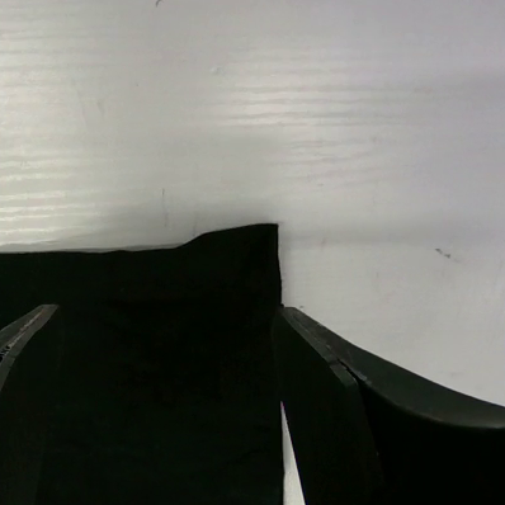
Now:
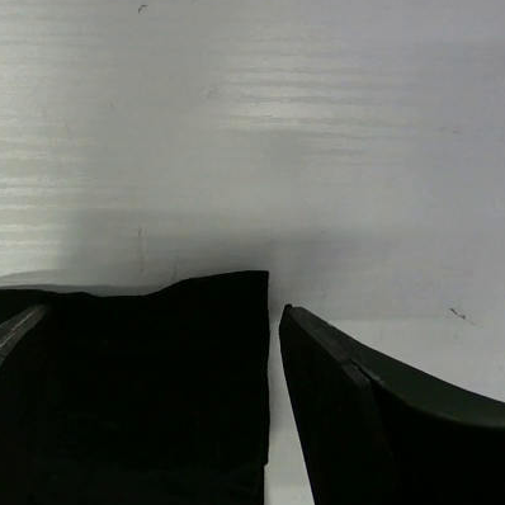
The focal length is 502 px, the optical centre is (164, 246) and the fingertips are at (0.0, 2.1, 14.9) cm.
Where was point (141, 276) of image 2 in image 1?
[167, 231]
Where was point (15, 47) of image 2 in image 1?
[56, 40]
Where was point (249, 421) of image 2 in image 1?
[267, 361]
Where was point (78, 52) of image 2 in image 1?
[107, 43]
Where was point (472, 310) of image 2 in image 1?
[456, 249]
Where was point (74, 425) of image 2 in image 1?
[113, 370]
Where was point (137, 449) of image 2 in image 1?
[169, 390]
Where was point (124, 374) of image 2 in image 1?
[157, 322]
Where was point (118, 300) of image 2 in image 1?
[149, 254]
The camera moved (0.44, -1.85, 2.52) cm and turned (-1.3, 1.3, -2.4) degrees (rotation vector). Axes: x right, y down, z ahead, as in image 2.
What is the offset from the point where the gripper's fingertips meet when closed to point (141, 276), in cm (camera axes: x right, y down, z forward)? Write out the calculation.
In image 1: (167, 231)
Lens distortion: small
Without the rotation = (167, 231) rotated by (1.3, -1.3, 2.4) degrees = (156, 219)
Disparity in y = 219 − 276 = -57 px
Pixels from centre = 219 − 246 = -27 px
Depth = (focal length × move down − pixels from centre × move ahead) ÷ disparity = (502 × (-1.85) − (-27) × 2.52) ÷ (-57) = (-928.7 − (-68.04)) ÷ (-57) = -860.66 ÷ (-57) = 15.1 cm
Right of the camera = (x − centre x) × depth ÷ focal length = (141 − 164) × 15.1 ÷ 502 = -0.7 cm
Down from the camera = (y − centre y) × depth ÷ focal length = (276 − 246) × 15.1 ÷ 502 = 0.9 cm
From the fingertips = (right, down, depth) − fingertips = (-0.7, 0.9, 15.1) − (0.0, 2.1, 14.9) = (-0.7, -1.2, 0.2) cm
Between the fingers? maybe
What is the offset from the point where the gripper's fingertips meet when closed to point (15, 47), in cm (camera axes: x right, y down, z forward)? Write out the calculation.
In image 1: (56, 40)
Lens distortion: small
Without the rotation = (56, 40) rotated by (1.3, -1.3, 2.4) degrees = (52, 21)
Disparity in x = 52 − 15 = 37 px
Pixels from centre = 52 − 164 = -112 px
Depth = (focal length × move right − pixels from centre × move ahead) ÷ disparity = (502 × 0.44 − (-112) × 2.52) ÷ 37 = (220.88 − (-282.24)) ÷ 37 = 503.12 ÷ 37 = 13.6 cm
Right of the camera = (x − centre x) × depth ÷ focal length = (15 − 164) × 13.6 ÷ 502 = -4.0 cm
Down from the camera = (y − centre y) × depth ÷ focal length = (47 − 246) × 13.6 ÷ 502 = -5.4 cm
From the fingertips = (right, down, depth) − fingertips = (-4.0, -5.4, 13.6) − (0.0, 2.1, 14.9) = (-4.0, -7.5, -1.3) cm
Between the fingers? no
